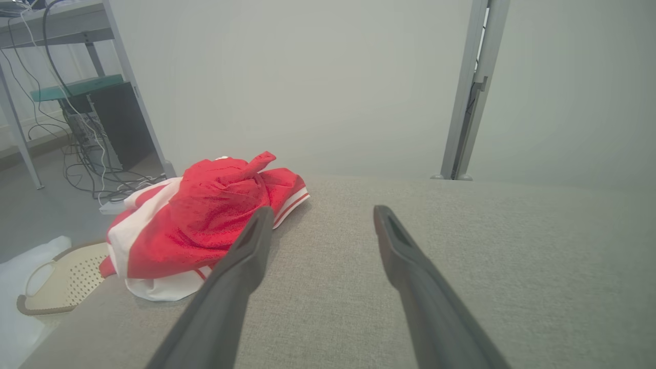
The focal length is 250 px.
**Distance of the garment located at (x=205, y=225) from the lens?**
Its depth is about 0.237 meters.

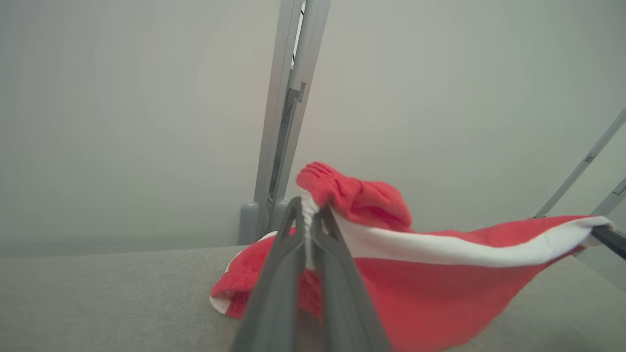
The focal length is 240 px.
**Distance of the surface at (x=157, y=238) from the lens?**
Its depth is about 0.508 meters.

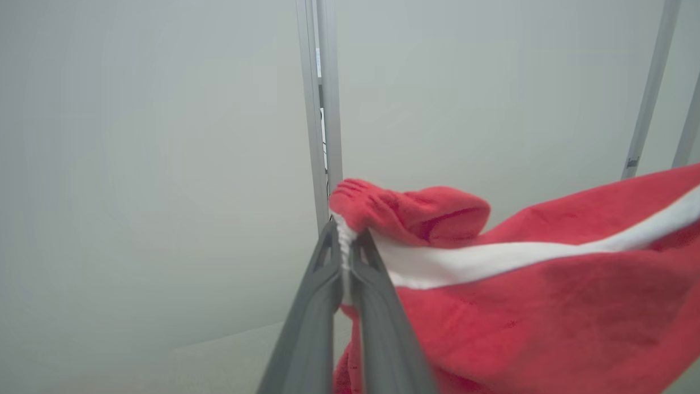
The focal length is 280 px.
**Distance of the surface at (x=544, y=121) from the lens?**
Its depth is about 0.817 meters.

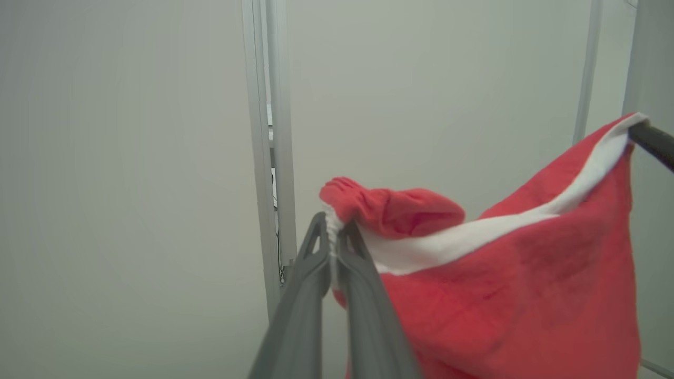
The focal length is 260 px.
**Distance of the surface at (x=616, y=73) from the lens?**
Its depth is about 0.641 meters.

